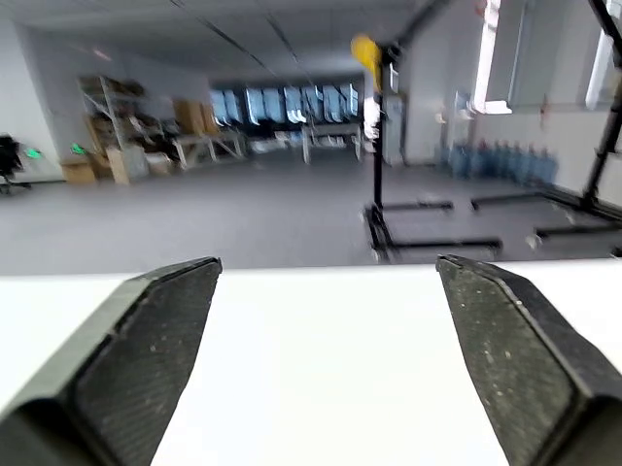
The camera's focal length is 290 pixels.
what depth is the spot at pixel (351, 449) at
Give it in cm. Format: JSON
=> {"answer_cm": 21.6}
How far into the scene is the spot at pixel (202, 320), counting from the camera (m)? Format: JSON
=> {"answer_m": 0.088}
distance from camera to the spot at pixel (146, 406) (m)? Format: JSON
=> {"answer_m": 0.062}
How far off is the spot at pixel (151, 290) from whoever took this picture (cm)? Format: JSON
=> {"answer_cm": 6.7}
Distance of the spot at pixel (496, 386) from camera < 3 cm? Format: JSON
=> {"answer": false}
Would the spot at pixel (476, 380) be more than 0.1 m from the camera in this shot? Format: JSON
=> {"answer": false}
